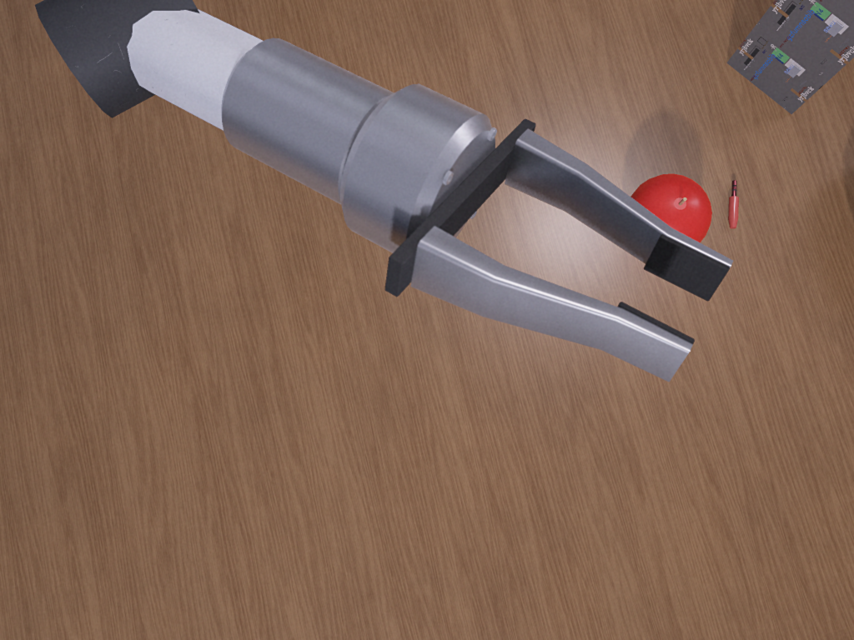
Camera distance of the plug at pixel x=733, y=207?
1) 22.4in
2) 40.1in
1

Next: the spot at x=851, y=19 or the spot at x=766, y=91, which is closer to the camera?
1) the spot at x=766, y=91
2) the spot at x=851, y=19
2

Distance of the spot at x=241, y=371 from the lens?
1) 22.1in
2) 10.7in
1

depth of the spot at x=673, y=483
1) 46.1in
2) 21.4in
2

